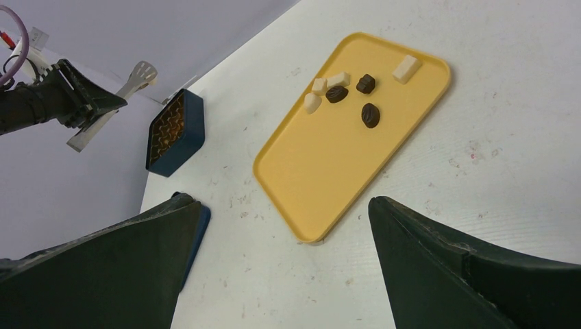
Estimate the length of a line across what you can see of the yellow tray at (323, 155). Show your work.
Real size ≈ 30.9 cm
Opposite edges: (277, 208), (408, 48)
Size in pixels = √((408 - 277)² + (208 - 48)²) = 207 px
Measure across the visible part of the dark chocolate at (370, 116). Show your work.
Real size ≈ 3.1 cm
Opposite edges: (362, 107), (377, 123)
Size in pixels = √((377 - 362)² + (123 - 107)²) = 22 px
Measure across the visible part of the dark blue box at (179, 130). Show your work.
Real size ≈ 22.6 cm
Opposite edges: (147, 168), (203, 103)
Size in pixels = √((203 - 147)² + (168 - 103)²) = 86 px
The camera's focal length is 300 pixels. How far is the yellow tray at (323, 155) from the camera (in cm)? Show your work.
Depth = focal length × real size / size in pixels = 300 × 30.9 / 207 = 44.8 cm
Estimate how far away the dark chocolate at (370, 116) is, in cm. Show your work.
Depth = focal length × real size / size in pixels = 300 × 3.1 / 22 = 42.3 cm
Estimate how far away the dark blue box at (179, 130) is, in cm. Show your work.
Depth = focal length × real size / size in pixels = 300 × 22.6 / 86 = 78.8 cm
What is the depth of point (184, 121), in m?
0.720
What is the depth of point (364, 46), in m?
0.482
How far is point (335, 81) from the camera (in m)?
0.480
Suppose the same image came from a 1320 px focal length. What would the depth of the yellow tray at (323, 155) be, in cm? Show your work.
Depth = focal length × real size / size in pixels = 1320 × 30.9 / 207 = 197.0 cm
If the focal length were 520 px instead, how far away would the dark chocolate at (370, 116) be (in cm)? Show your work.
Depth = focal length × real size / size in pixels = 520 × 3.1 / 22 = 73.3 cm
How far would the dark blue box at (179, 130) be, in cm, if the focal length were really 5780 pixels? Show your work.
Depth = focal length × real size / size in pixels = 5780 × 22.6 / 86 = 1518.9 cm
